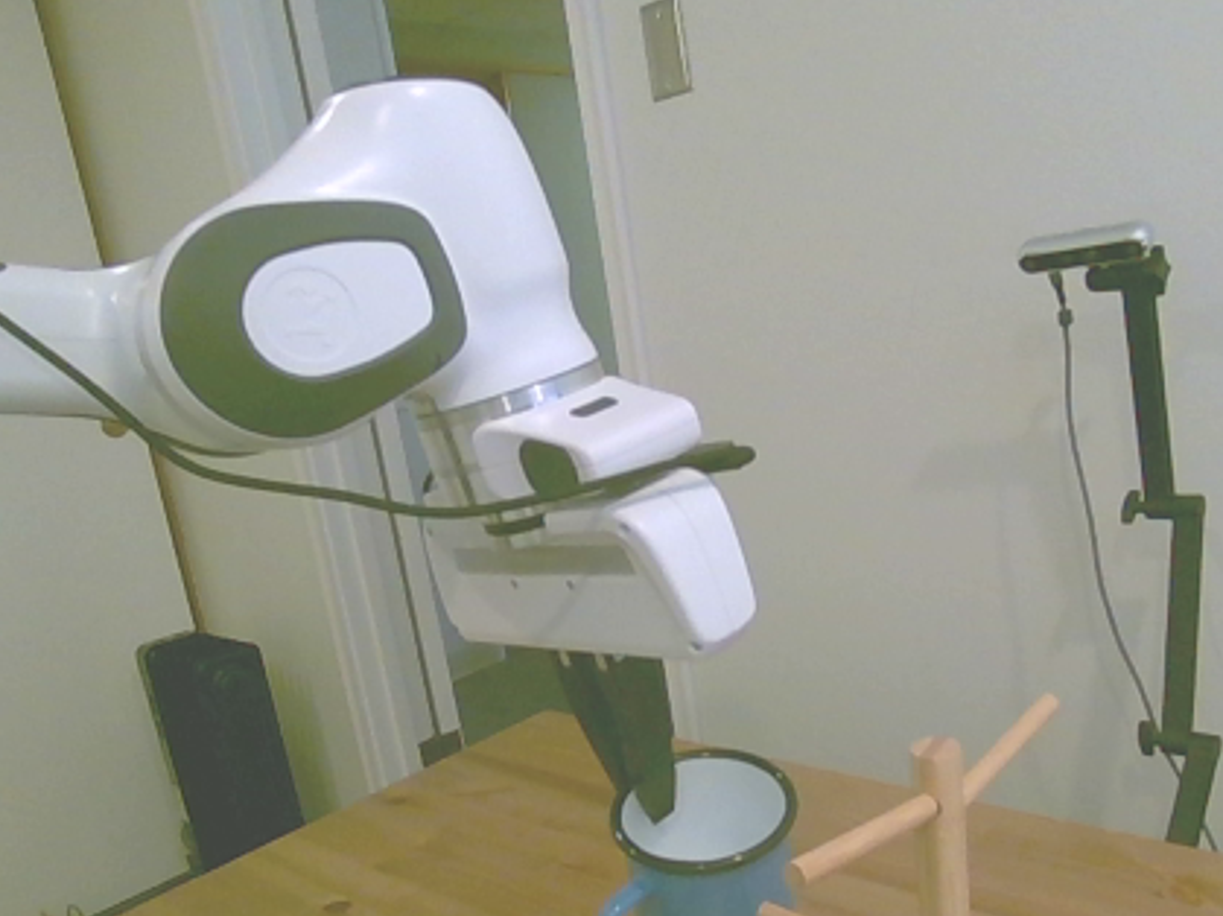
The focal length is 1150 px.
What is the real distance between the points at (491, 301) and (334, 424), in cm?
8.2
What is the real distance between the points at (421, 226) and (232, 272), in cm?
7.3
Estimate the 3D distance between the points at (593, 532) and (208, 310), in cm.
17.1
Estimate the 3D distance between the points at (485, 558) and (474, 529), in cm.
1.7
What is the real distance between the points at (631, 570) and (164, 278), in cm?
20.4
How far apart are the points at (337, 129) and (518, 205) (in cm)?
7.4
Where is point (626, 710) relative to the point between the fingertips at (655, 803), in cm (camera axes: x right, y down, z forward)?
-1.2, -5.1, -3.7
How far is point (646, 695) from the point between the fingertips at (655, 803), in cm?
6.5
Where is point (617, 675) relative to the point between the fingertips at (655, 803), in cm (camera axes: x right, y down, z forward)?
-1.5, -6.8, -4.4
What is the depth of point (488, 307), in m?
0.470
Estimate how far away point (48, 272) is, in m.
0.482
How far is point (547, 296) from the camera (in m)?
0.486
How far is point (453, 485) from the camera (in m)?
0.501
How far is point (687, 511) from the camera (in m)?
0.465
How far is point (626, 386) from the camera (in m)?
0.508
